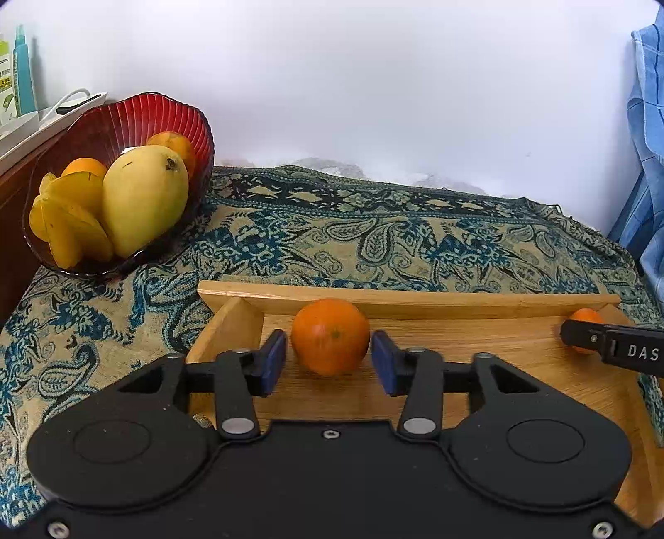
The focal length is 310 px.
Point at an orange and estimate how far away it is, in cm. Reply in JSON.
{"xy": [330, 336], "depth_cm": 14.9}
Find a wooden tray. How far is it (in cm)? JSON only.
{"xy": [415, 297], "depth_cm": 19.5}
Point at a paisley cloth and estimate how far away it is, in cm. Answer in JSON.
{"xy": [374, 232], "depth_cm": 28.6}
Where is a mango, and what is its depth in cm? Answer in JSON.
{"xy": [143, 203], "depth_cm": 19.7}
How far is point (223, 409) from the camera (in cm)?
6.6
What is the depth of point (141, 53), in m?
0.320
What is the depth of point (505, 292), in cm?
24.2
